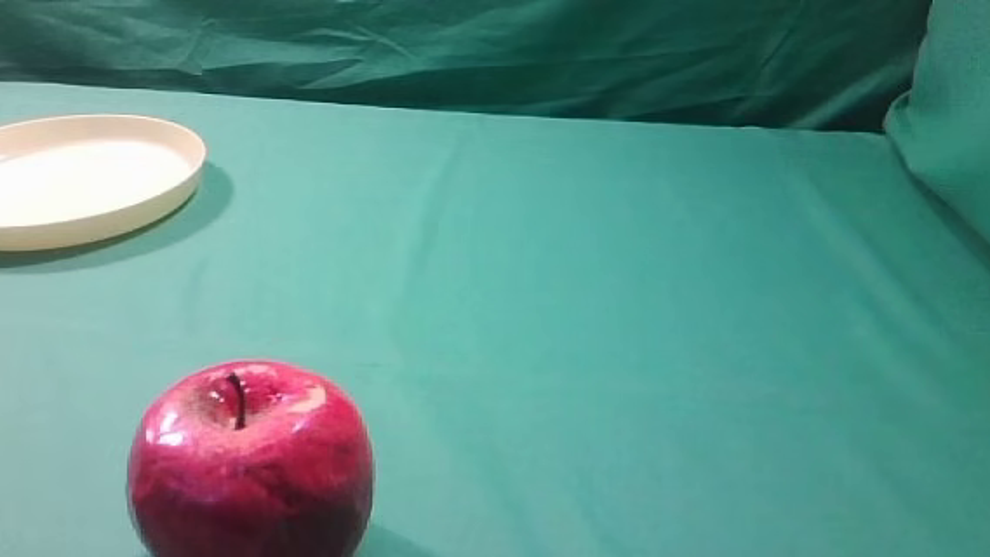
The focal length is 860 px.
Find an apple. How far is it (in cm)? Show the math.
Location: (251, 456)
Edge pixels: (127, 482), (373, 482)
Size in the image = 373 - 127 = 246 px
Actual size ~ 7.6 cm
Depth = focal length * actual size / size in the image = 860 * 7.6 / 246 = 26.6 cm
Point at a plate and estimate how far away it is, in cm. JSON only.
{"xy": [61, 181], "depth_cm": 57.5}
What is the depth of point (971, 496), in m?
0.33
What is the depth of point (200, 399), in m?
0.28
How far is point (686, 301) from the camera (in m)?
0.45
